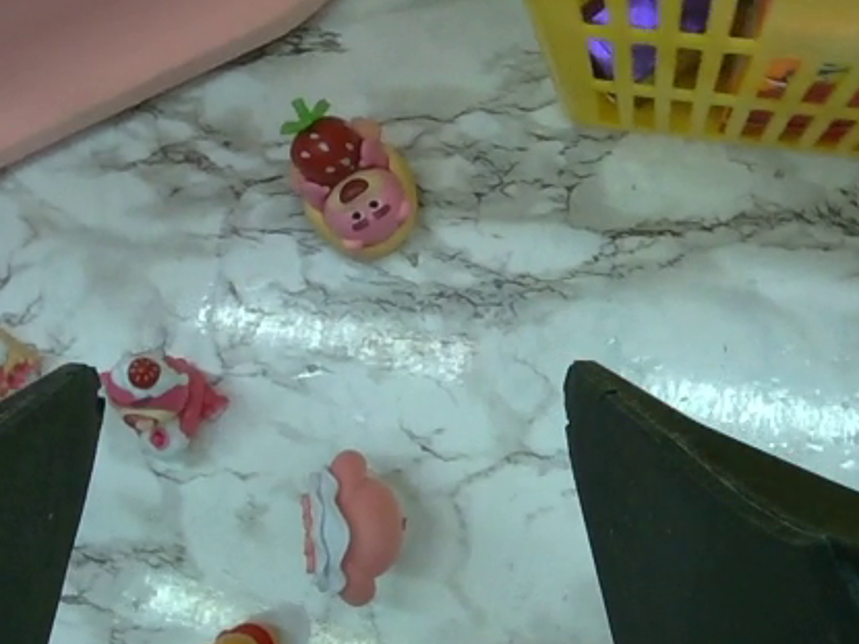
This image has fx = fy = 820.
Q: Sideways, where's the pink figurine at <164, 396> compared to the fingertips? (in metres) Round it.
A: 0.08 to the left
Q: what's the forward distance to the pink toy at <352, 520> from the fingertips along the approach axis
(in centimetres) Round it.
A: 5
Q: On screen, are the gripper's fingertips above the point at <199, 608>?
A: Yes
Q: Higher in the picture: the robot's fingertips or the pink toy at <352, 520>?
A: The robot's fingertips
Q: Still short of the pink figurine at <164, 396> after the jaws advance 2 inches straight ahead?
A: Yes
